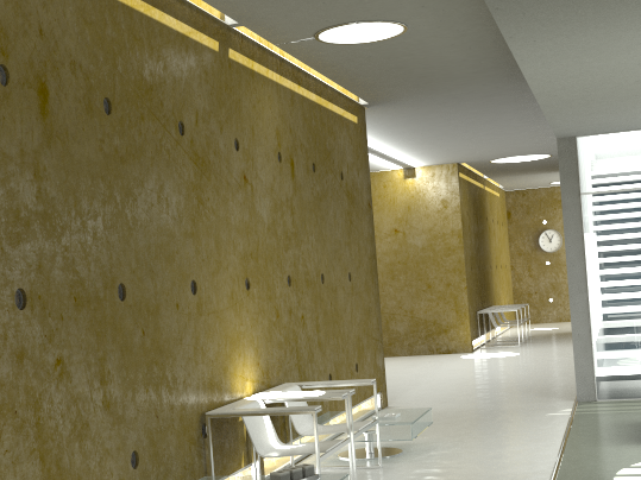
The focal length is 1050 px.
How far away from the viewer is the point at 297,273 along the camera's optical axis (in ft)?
28.7

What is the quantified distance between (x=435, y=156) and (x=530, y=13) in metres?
11.7

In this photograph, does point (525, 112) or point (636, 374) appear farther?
point (525, 112)

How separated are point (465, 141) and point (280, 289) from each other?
7.91m

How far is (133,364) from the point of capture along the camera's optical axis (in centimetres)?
566

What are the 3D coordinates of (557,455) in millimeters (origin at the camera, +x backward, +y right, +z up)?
(-7835, 1757, -1604)

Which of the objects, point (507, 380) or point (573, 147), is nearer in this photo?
point (573, 147)

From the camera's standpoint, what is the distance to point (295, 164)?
29.3ft

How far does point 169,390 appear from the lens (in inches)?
239

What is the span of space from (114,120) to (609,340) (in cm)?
666

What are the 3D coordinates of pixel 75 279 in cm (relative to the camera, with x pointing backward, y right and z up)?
(-513, -120, -20)

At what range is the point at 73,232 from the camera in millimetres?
5155

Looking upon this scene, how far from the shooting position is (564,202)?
10877 millimetres

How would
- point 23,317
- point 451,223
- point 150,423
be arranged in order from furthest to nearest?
point 451,223, point 150,423, point 23,317

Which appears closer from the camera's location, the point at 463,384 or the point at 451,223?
the point at 463,384

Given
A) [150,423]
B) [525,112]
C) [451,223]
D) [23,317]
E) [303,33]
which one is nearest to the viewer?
[23,317]

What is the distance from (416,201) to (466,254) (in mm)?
1289

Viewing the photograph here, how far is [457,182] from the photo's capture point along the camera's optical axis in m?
18.4

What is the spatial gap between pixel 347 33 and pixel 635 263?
13.6 feet

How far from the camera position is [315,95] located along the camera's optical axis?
9.76 meters

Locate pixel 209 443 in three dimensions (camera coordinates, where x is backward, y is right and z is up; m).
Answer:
(-6.48, -0.69, -1.26)

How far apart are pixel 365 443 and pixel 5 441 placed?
4.49 meters

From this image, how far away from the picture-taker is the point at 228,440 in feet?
22.7
